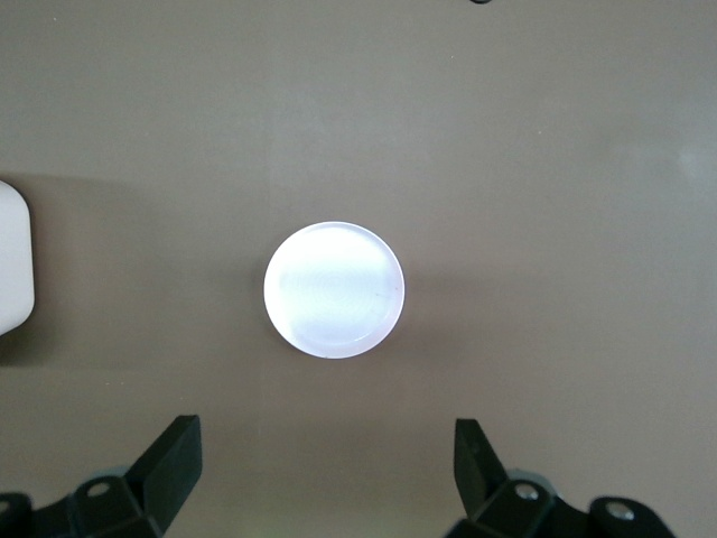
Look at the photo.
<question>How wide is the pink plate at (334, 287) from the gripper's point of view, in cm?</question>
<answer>18.7 cm</answer>
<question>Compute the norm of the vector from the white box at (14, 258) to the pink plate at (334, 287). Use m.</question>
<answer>I get 0.391 m.</answer>
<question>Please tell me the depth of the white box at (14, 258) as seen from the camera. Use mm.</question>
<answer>The depth is 519 mm.</answer>
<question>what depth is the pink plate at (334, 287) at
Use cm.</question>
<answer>Close to 58.7 cm.</answer>
